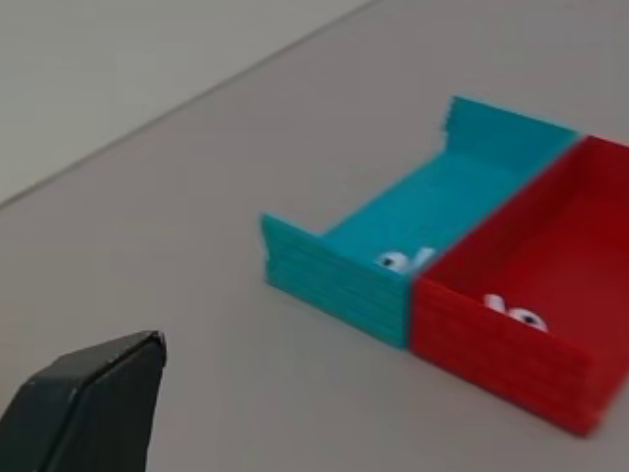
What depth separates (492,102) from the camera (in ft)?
1.524

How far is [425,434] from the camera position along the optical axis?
0.242 metres

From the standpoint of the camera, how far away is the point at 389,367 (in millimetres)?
270

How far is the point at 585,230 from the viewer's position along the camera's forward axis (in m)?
0.339

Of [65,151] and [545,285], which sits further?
[65,151]

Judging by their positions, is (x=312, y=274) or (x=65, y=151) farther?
(x=65, y=151)

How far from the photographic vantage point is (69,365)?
84 millimetres

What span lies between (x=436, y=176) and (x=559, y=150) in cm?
6.0

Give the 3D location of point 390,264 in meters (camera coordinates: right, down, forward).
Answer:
(0.032, 0.012, 0.318)

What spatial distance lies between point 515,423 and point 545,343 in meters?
0.030

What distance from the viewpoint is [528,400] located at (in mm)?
247

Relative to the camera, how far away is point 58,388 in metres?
0.076

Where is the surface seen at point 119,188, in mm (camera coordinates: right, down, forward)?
(-99, -24, 391)

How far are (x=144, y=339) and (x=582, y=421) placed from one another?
183 millimetres

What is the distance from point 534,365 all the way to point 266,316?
107 mm

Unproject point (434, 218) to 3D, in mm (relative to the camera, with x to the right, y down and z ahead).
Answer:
(55, -7, 352)

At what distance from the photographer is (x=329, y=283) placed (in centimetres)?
29.1

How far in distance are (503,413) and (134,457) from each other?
18.5 centimetres

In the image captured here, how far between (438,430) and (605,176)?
0.171m

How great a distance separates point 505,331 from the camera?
245mm

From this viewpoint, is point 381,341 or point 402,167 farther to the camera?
point 402,167
